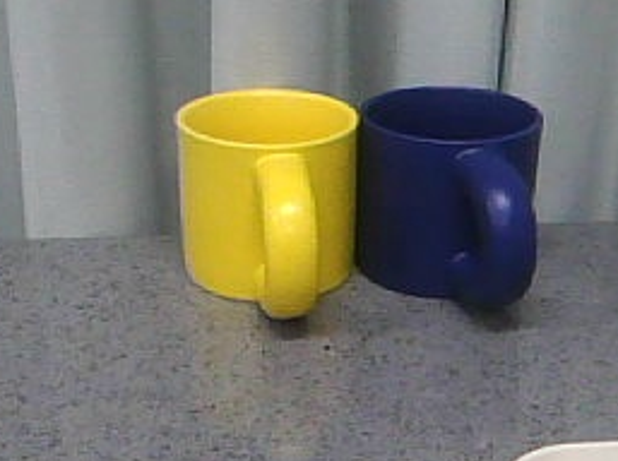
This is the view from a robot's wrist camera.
need width of the yellow mug at pixel 270,154
Give it in cm. Roughly is fine. Tell me briefly.
=> In reality, the yellow mug at pixel 270,154 is 8 centimetres wide.
